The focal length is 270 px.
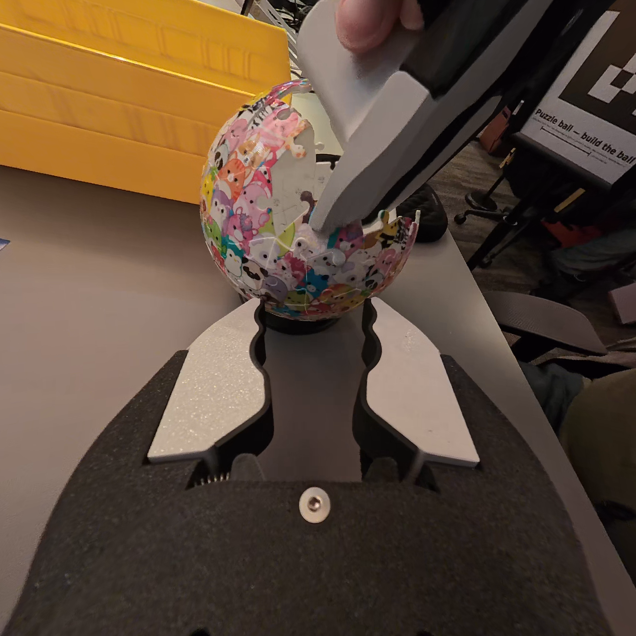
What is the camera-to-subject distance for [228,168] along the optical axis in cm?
11.6

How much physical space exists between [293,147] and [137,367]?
0.151 meters

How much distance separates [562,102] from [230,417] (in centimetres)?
74.8

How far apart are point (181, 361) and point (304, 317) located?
7.7 cm

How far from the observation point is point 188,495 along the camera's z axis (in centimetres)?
5.0

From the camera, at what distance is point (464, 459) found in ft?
0.201

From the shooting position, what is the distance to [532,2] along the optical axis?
6.7 centimetres

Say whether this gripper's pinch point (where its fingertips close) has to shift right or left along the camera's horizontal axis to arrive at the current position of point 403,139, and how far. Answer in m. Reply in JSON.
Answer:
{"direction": "right", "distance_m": 0.027}

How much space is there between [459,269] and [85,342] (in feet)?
1.094

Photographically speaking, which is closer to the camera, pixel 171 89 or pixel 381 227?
pixel 381 227

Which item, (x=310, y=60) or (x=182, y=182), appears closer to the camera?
(x=310, y=60)

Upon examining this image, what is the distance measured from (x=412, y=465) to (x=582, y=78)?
28.61 inches

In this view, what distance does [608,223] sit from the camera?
1.379 meters

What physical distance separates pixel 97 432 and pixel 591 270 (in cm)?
208.2

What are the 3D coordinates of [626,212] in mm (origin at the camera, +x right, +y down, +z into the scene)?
(1452, -497, 1257)

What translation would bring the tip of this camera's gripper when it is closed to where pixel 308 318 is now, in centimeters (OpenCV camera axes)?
(-0.5, 0.9, 1.1)

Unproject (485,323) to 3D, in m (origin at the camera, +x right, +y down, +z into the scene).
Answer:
(0.159, 0.005, 0.255)

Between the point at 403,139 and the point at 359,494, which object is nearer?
the point at 359,494

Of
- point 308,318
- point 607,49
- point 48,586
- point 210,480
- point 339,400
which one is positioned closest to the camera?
point 48,586

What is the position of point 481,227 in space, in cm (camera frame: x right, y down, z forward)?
(110.5, -61.4, 180.1)

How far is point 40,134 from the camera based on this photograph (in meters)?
0.201

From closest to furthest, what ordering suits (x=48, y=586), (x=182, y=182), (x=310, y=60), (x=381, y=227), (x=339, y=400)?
(x=48, y=586), (x=310, y=60), (x=381, y=227), (x=339, y=400), (x=182, y=182)

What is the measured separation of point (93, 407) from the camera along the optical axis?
14.6 centimetres

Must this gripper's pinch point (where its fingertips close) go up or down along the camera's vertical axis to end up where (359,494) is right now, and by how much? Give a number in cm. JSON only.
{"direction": "down", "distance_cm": 4.2}

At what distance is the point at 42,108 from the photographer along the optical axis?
7.32 inches

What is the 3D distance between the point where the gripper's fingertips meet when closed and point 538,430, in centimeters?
20.0

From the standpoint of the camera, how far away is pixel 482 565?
1.68 inches
